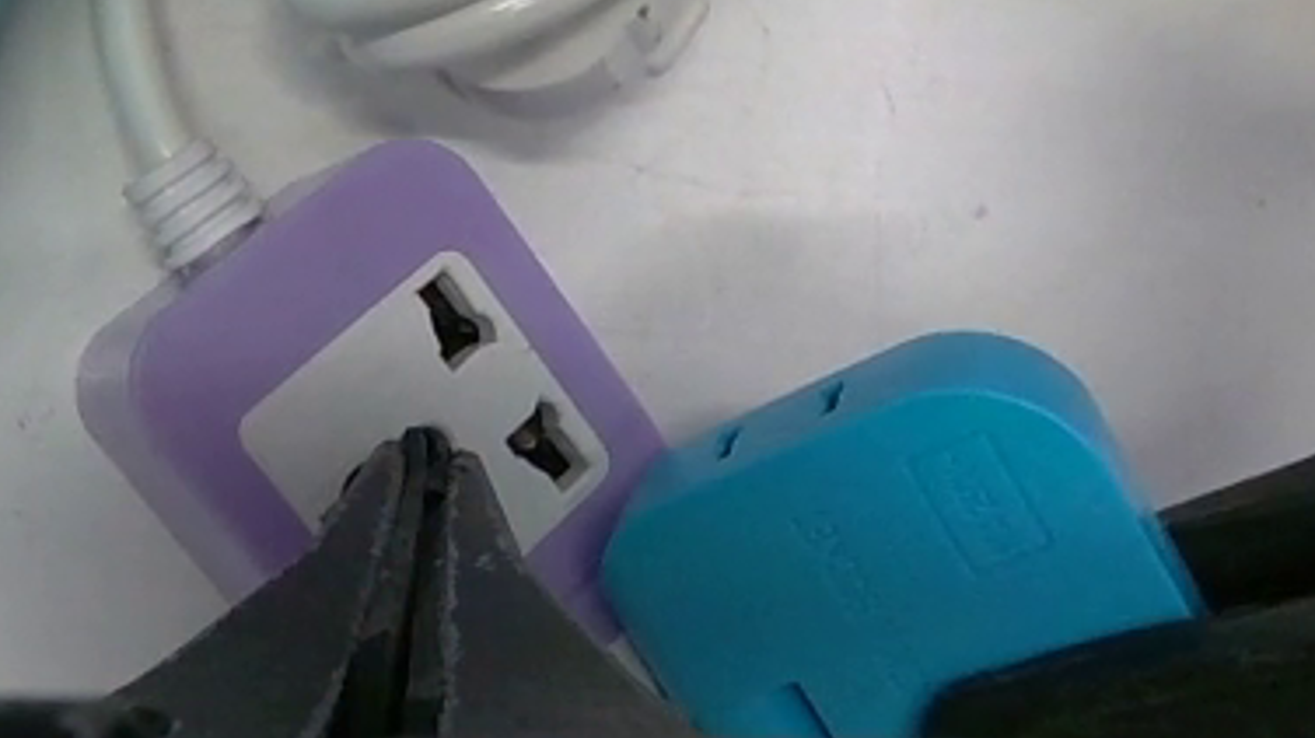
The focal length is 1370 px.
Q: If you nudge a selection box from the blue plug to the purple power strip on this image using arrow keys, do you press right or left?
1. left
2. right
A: 1
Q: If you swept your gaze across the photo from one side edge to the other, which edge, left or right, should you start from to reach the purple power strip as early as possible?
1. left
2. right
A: 1
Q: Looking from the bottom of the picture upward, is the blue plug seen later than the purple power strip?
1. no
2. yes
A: 1
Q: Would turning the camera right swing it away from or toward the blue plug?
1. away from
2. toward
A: 2
